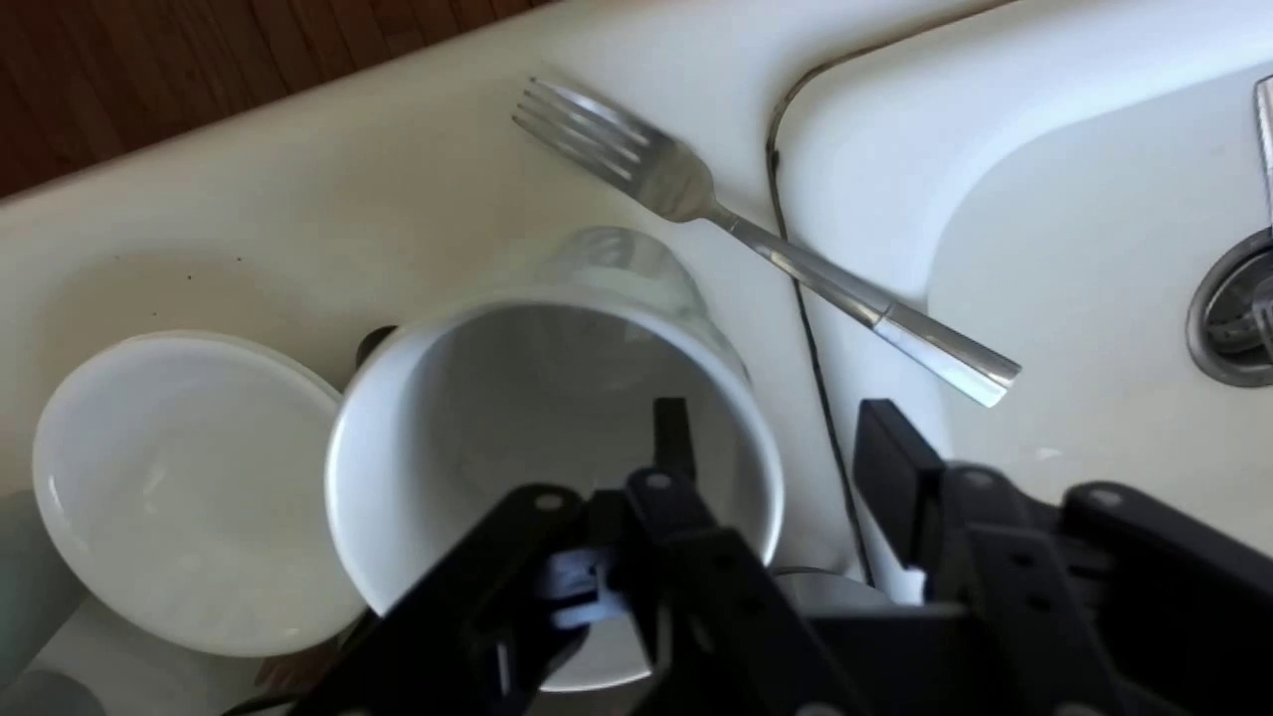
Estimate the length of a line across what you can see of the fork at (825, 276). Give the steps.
Real size ≈ 20.3 cm
Opposite edges: (526, 88), (1006, 390)
Size in pixels = √((1006 - 526)² + (390 - 88)²) = 567 px
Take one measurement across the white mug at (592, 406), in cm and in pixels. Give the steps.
Real size ≈ 8.3 cm
Opposite edges: (330, 442), (747, 385)
Size in pixels = √((747 - 330)² + (442 - 385)²) = 421 px
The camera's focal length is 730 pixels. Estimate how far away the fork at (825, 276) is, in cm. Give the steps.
Distance from the camera = focal length · real size / size in pixels = 730 · 20.3 / 567 = 26.1 cm
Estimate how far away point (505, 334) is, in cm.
27.0
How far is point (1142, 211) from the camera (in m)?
0.46
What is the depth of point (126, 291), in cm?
29.0
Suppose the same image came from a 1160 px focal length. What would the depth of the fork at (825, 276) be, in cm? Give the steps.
Distance from the camera = focal length · real size / size in pixels = 1160 · 20.3 / 567 = 41.5 cm
